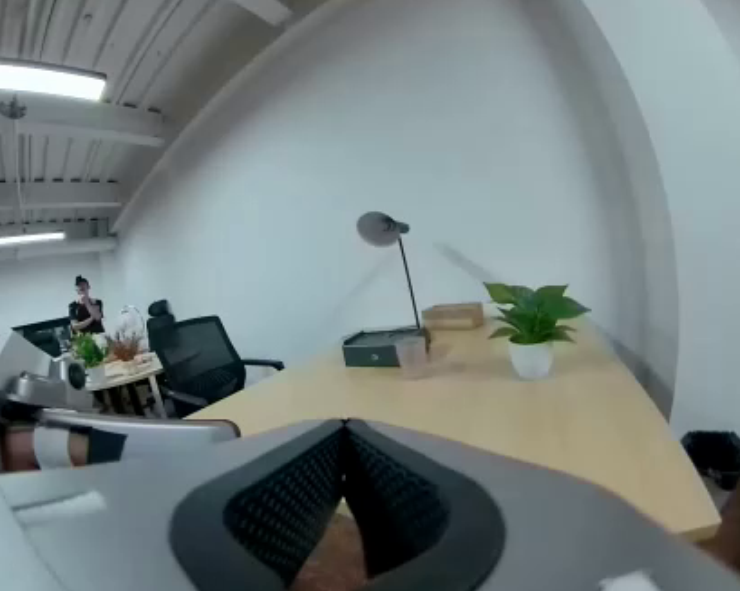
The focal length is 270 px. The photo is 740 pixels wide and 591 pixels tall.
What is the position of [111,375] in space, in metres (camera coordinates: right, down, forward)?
(-1.404, 0.449, 1.100)

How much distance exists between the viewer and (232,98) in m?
1.639

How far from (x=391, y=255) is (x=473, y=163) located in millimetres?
546

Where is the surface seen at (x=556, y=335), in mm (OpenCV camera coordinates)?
(378, 81, 501)

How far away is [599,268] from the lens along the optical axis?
88.9 cm

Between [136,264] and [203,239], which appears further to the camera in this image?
[136,264]

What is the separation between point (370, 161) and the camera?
1.258 metres

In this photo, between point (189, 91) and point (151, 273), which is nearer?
point (189, 91)

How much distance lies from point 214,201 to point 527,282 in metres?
2.161

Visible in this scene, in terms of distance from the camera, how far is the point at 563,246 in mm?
946

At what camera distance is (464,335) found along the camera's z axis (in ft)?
3.128

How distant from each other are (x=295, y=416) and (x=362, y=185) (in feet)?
3.615

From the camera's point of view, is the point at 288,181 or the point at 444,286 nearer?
the point at 444,286

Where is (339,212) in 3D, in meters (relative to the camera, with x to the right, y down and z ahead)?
(-0.157, -0.436, 1.383)

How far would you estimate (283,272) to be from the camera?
5.371 ft

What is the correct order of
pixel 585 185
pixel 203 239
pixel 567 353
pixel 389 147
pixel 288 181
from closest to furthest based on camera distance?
pixel 567 353, pixel 585 185, pixel 389 147, pixel 288 181, pixel 203 239

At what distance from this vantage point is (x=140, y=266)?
2919 mm

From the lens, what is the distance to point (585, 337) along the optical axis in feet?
2.145

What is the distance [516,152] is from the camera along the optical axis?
96.1 cm

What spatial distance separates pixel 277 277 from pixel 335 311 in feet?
1.571

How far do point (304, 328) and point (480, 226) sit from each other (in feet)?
3.675

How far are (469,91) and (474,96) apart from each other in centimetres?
3.6

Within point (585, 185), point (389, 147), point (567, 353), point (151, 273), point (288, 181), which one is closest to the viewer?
point (567, 353)
